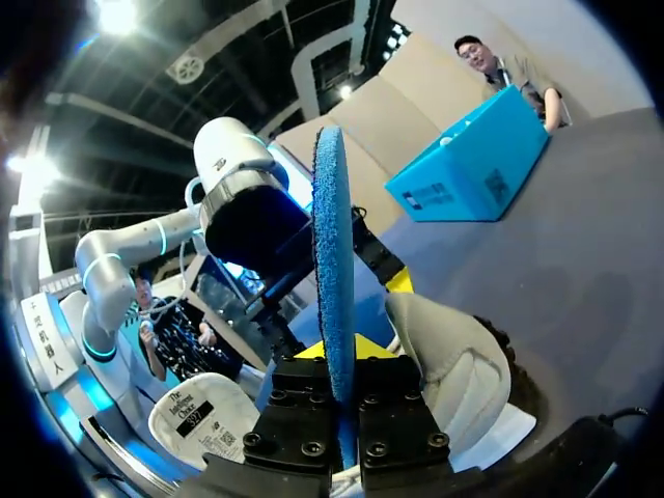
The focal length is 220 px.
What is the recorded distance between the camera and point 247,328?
7.516 ft

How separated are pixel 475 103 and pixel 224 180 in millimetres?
2284

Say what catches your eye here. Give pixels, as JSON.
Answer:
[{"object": "insole", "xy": [332, 227]}]

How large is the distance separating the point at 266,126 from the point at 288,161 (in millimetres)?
3489

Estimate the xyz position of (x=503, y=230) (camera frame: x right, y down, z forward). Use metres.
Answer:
(0.221, -0.034, 0.249)

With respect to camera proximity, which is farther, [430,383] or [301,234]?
[301,234]

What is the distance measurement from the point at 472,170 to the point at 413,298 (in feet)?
0.86

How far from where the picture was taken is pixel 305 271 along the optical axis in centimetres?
18.1

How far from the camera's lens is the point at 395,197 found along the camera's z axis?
1.949 feet

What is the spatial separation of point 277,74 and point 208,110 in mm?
1503

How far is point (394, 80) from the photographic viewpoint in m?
1.84

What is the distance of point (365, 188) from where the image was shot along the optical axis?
200.2 centimetres

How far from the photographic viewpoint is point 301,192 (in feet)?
5.77

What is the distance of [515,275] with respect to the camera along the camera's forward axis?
18.1cm

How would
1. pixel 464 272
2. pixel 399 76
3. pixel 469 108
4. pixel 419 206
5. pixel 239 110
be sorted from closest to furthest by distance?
pixel 464 272, pixel 419 206, pixel 469 108, pixel 399 76, pixel 239 110

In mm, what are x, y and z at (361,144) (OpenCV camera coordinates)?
(159, -1169, 2104)

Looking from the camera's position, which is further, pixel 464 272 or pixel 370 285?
pixel 370 285

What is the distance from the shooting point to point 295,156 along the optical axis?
1.79 metres
